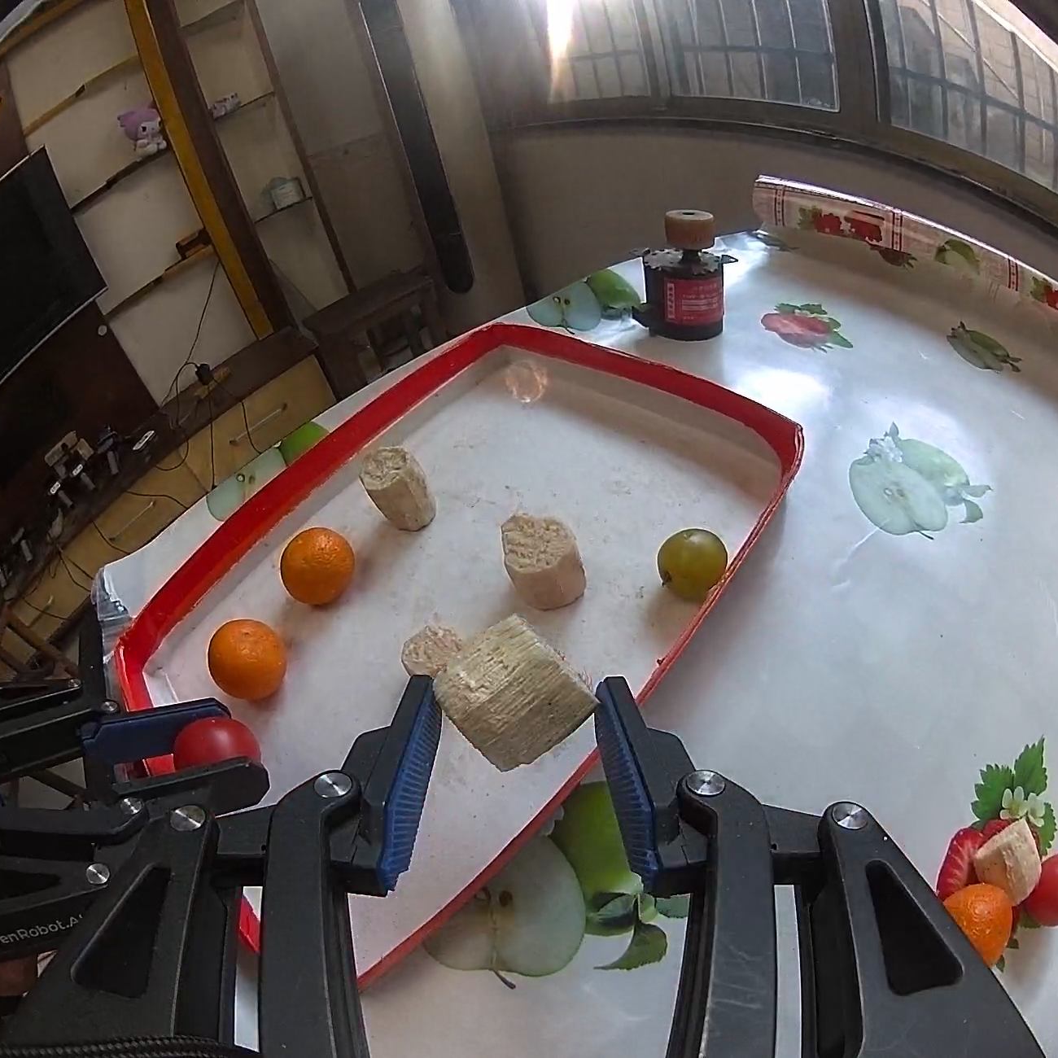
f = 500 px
Question: Which side should I shove the red-rimmed white tray at x=759, y=415 from, right or left, so it slides out of the frame across the closer side edge?
Answer: left

Question: The gripper is over the red tomato at x=215, y=741 and must go to the beige chunk at x=514, y=705. Which way across the image should it move, left or right?
Answer: right

Question: A horizontal line sweeps down the photo from the top edge. Which of the green plum at x=691, y=564 or the red tomato at x=215, y=741 does it touch first?
Answer: the green plum

Question: If the wrist rolled 180 degrees so the camera is upside down, would the green plum at x=691, y=564 show up to the left or right of the beige chunk at x=514, y=705?
Answer: left

Question: If the box drawn around the red tomato at x=215, y=741 is expanded until it covers the green plum at x=691, y=564 too, which vertical edge of the box stays where it was, the left or right one?
Answer: left

Question: Of the green plum at x=691, y=564 and the beige chunk at x=514, y=705, is the beige chunk at x=514, y=705 the one that isn't nearer the camera?
Answer: no

